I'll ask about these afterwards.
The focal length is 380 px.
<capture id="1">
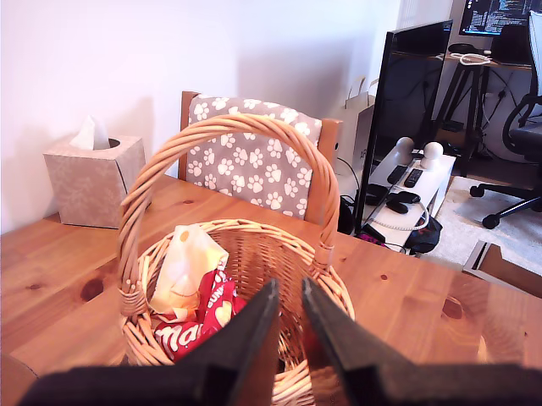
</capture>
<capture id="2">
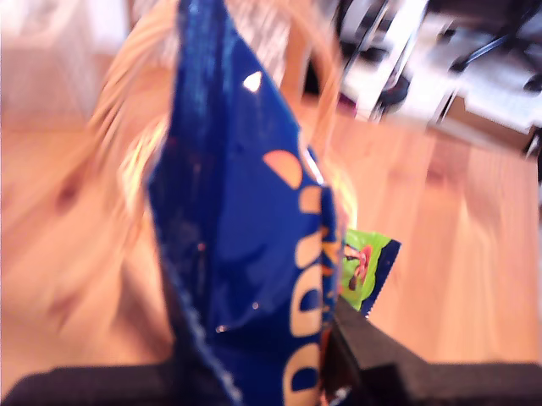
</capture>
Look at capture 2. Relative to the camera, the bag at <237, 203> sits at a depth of 0.070 meters.
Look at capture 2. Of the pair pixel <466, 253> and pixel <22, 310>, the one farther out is pixel <466, 253>.
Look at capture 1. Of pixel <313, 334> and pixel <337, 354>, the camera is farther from pixel <313, 334>.
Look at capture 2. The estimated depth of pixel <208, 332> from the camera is 0.069 meters.
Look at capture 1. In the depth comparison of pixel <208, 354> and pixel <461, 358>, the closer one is pixel <208, 354>.
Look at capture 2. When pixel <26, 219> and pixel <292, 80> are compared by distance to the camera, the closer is pixel <26, 219>.
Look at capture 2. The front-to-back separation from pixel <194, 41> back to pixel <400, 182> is 0.407 meters.
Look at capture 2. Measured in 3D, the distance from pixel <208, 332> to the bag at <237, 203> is 0.024 meters.
